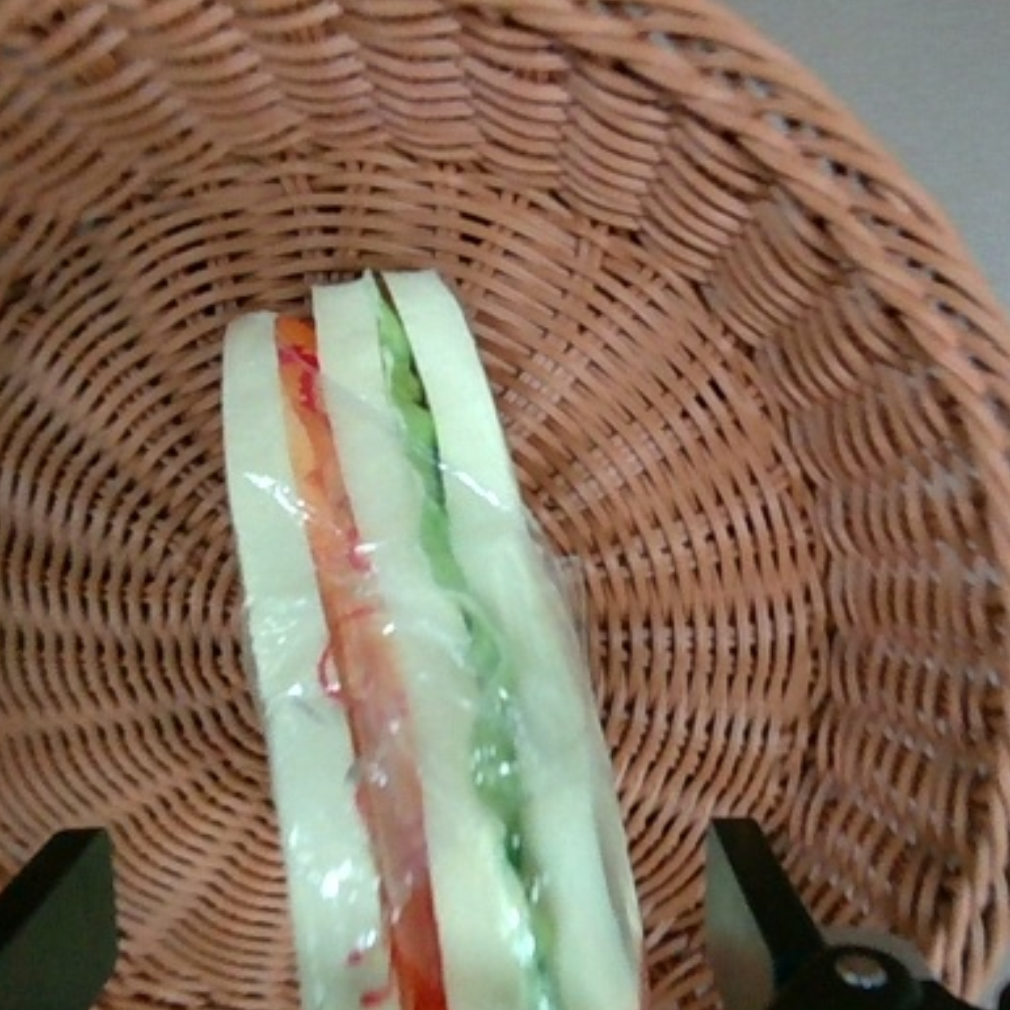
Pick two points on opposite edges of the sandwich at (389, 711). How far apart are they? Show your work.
Real span ≈ 5.2 cm
Opposite edges: (267, 731), (588, 681)
Span in the image = √((588 - 267)² + (731 - 681)²) = 325 px
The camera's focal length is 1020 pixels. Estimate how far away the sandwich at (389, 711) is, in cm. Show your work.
Distance = focal length · real span / span in the image = 1020 · 5.2 / 325 = 16.3 cm
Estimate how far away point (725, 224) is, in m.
0.198
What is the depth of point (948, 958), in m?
0.203
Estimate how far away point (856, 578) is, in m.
0.225
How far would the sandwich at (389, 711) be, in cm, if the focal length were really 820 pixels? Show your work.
Distance = focal length · real span / span in the image = 820 · 5.2 / 325 = 13.1 cm
